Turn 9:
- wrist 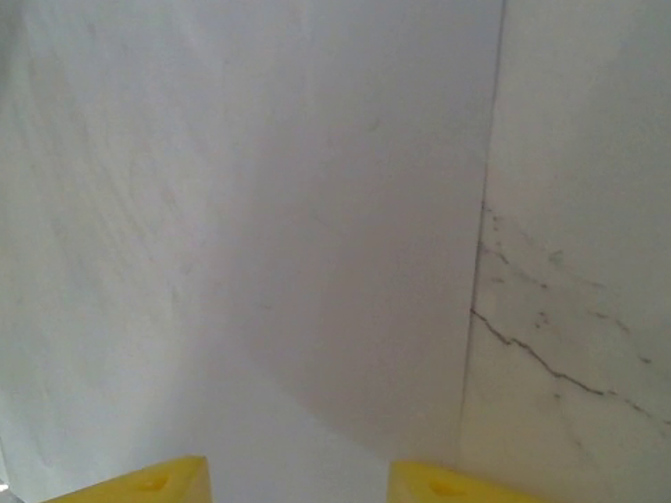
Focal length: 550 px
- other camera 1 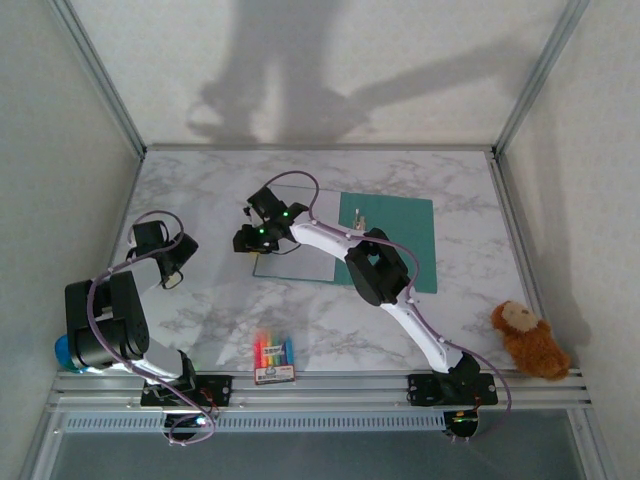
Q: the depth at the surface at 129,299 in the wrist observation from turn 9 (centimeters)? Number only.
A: 13.9
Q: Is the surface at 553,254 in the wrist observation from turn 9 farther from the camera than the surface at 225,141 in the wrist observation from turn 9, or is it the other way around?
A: surface at 225,141 in the wrist observation from turn 9
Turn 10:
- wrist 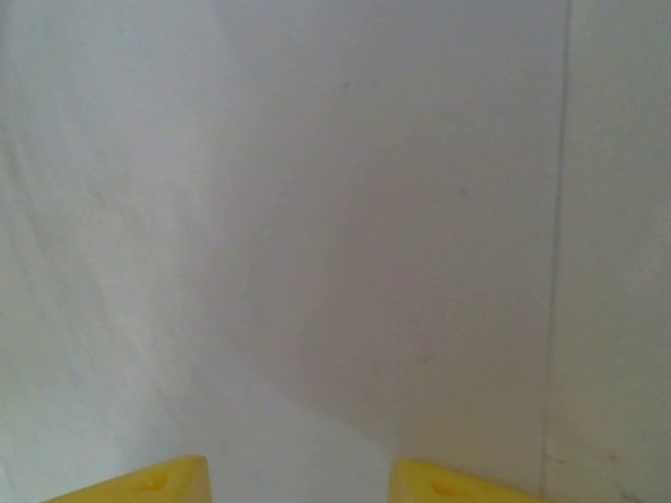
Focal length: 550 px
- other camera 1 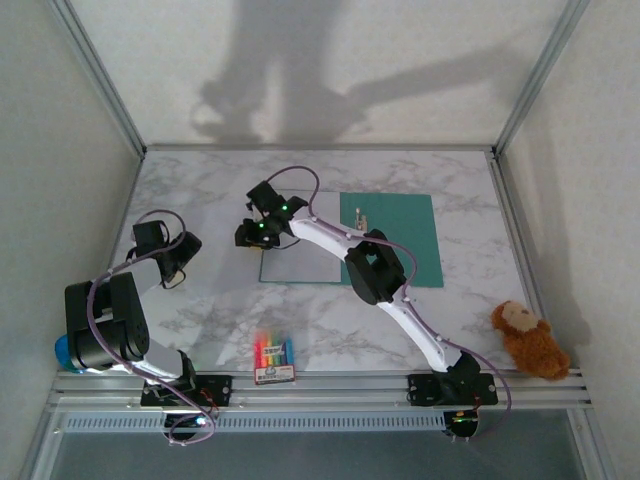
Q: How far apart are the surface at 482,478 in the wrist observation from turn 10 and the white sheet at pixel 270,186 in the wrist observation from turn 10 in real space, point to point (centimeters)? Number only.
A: 6.1
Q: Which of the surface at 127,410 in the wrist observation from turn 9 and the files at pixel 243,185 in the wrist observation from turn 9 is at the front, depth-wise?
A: files at pixel 243,185 in the wrist observation from turn 9
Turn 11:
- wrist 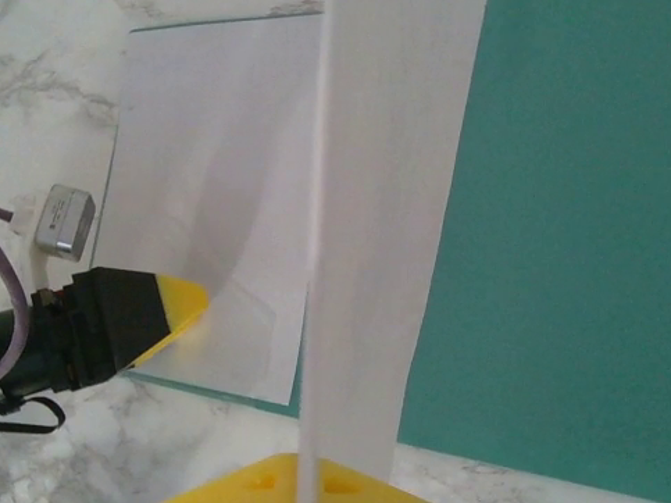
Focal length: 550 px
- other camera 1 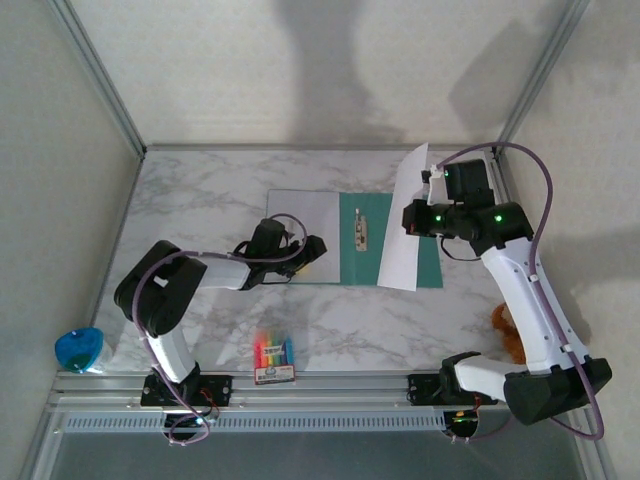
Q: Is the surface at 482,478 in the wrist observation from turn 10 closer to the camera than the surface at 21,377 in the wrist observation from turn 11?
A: Yes
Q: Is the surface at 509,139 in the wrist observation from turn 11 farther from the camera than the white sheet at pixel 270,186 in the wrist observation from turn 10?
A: Yes
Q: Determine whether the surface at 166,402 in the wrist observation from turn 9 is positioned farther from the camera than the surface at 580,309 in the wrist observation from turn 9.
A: Yes
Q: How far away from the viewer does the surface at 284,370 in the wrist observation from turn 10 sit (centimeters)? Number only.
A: 10.5
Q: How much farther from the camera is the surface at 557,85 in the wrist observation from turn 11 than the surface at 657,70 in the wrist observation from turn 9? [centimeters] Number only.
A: 29.5
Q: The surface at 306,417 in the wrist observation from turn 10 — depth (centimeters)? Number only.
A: 10.4
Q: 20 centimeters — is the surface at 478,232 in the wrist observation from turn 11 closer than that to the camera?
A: No
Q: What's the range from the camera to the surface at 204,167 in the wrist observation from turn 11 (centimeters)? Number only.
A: 44.6
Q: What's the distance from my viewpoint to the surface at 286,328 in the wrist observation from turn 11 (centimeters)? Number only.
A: 39.1
